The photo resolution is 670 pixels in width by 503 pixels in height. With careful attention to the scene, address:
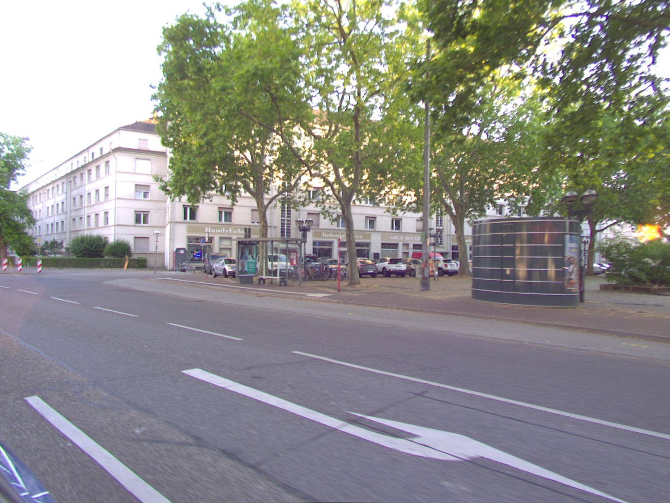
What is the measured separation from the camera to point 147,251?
49741 millimetres

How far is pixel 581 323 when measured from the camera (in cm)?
1040

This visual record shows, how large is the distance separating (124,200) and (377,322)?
45945 millimetres

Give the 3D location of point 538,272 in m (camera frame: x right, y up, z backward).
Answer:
(6.22, -0.63, -12.75)

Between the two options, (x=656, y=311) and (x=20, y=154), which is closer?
(x=656, y=311)

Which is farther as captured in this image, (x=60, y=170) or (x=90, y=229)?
(x=60, y=170)

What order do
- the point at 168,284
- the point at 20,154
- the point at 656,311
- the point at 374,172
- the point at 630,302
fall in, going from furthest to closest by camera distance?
the point at 20,154 → the point at 374,172 → the point at 168,284 → the point at 630,302 → the point at 656,311

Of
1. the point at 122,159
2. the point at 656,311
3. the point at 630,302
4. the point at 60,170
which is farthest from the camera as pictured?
the point at 60,170

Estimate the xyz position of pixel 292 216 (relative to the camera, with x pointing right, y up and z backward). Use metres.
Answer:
(-4.92, 3.91, -47.81)

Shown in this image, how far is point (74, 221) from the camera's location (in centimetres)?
6209

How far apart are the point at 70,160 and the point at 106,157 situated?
18.8 m

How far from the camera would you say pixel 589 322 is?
414 inches

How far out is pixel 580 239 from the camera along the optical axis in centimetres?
1290

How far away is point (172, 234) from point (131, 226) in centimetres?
1000

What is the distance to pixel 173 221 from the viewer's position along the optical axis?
139ft

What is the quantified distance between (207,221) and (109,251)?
10.1 m

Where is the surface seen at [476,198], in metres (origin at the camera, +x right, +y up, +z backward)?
(14.17, 5.13, -41.68)

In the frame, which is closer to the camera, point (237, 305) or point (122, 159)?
point (237, 305)

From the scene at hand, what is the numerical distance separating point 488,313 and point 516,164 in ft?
70.1

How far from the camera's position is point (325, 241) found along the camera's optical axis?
162 ft

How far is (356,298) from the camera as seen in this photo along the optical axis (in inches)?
656

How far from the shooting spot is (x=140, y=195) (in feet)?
163

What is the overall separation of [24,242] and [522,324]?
6301 centimetres
